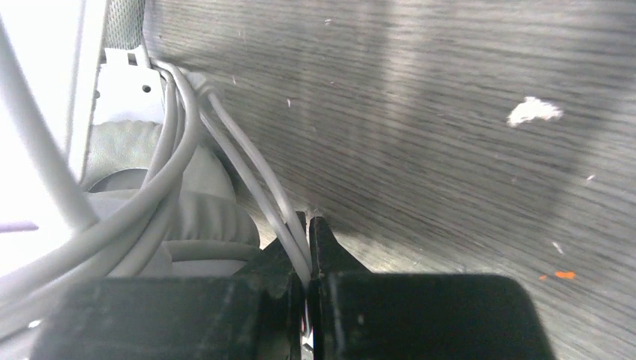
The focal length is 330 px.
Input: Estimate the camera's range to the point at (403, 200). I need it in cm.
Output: 11.3
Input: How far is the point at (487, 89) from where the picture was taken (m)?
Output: 0.080
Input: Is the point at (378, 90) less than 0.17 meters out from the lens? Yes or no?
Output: yes
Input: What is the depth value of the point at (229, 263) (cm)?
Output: 12.6
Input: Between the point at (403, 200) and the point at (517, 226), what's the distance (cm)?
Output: 3.5
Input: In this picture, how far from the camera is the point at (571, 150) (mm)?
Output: 74
